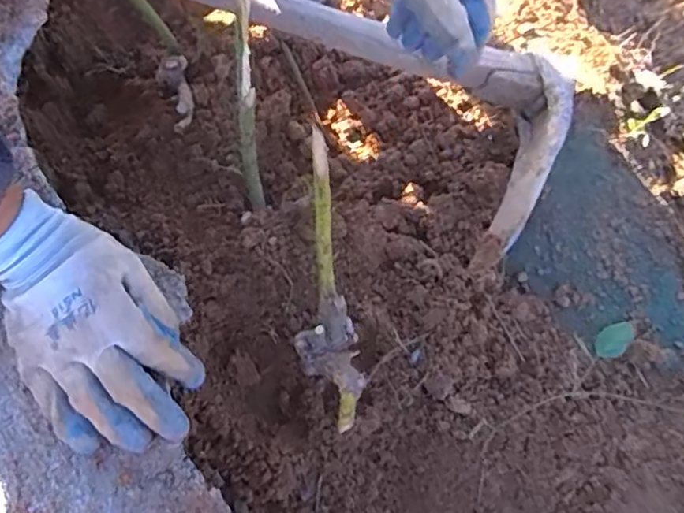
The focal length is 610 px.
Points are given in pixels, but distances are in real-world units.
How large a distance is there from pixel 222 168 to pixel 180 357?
208mm

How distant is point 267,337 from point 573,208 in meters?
0.294

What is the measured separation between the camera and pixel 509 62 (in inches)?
20.67

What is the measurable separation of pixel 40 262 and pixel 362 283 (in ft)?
0.844

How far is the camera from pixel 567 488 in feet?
1.637

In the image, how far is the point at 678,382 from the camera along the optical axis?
0.531 m

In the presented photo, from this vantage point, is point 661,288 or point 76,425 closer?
point 76,425

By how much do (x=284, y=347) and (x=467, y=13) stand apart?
0.285m

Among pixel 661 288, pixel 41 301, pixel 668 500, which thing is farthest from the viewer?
pixel 661 288

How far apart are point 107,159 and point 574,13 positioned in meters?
0.478

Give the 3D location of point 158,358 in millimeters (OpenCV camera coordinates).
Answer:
(-115, 64, 378)

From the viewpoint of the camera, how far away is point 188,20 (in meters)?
0.605

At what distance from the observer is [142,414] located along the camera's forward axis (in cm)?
36.6

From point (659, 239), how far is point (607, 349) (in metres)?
0.167

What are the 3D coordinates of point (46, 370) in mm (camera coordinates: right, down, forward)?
(-180, 70, 366)

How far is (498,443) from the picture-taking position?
50.0 centimetres

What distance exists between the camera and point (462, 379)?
0.506 meters

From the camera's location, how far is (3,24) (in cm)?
46.2

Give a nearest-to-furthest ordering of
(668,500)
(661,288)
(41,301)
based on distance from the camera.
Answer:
(41,301) < (668,500) < (661,288)

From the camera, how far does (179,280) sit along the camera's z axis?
0.432 metres

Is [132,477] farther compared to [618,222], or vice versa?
[618,222]

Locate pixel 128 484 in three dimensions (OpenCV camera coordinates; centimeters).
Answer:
(-13.2, 14.0, 37.0)

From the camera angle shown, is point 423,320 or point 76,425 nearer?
point 76,425
